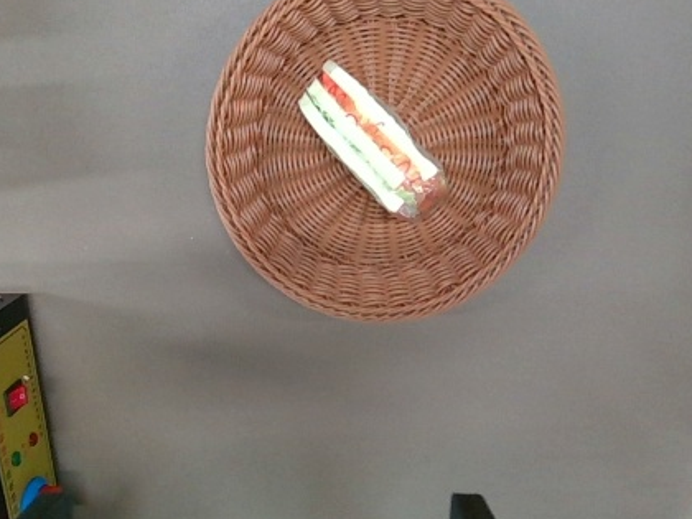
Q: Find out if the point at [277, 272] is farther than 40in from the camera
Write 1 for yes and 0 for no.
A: 0
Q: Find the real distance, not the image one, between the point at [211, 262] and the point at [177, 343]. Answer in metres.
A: 0.093
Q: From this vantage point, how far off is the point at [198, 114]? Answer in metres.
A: 0.580
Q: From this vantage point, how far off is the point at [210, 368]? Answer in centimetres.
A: 64.1
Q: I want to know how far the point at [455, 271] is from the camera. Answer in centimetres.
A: 57.9
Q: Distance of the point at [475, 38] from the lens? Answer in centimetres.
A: 54.0
